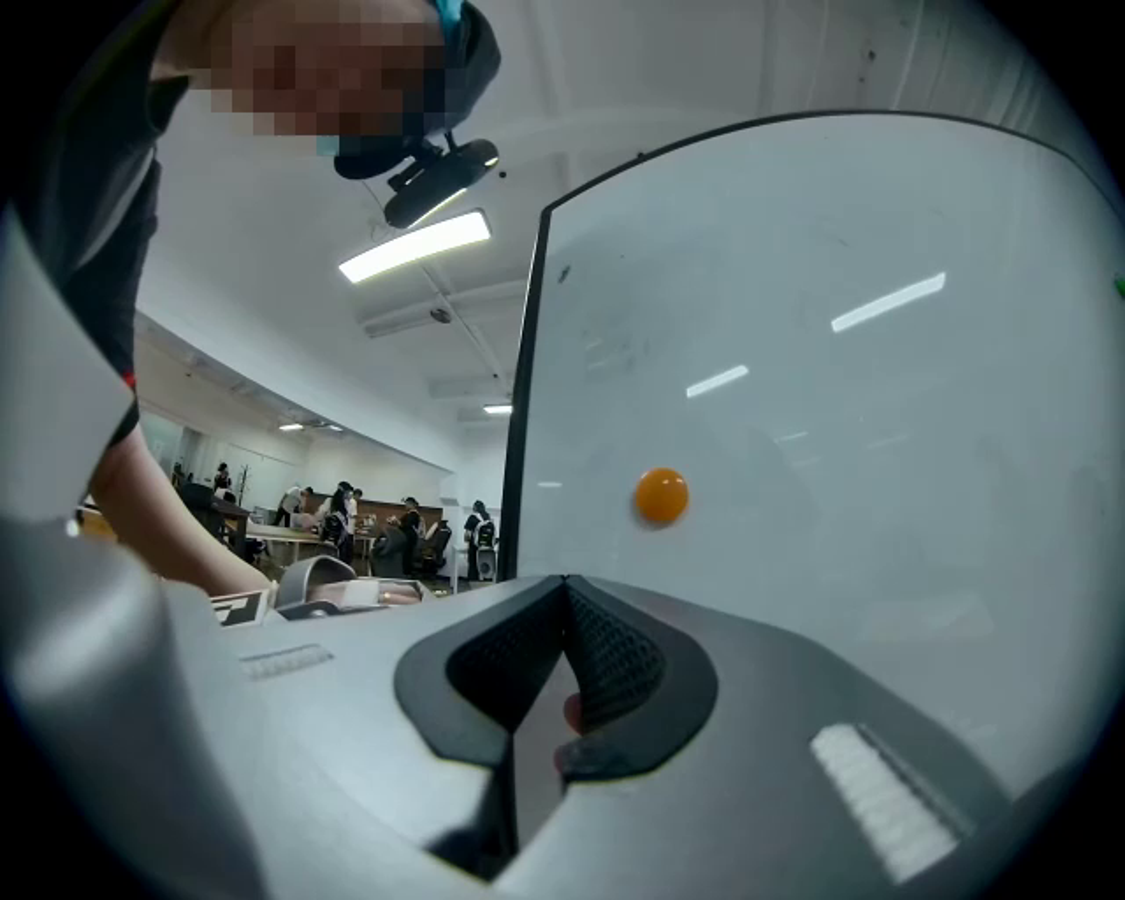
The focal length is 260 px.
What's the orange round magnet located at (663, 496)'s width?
I'd put it at 3.2 cm.
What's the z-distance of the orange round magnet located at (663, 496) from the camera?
About 15.1 cm.
